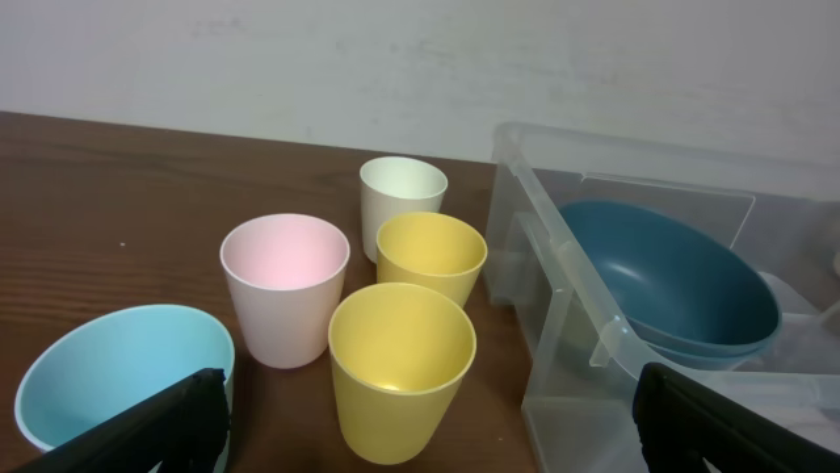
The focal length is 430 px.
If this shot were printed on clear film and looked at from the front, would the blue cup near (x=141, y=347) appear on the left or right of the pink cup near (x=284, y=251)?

left

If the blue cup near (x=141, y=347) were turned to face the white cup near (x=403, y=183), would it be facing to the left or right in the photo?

right

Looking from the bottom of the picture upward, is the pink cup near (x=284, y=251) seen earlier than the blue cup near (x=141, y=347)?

no

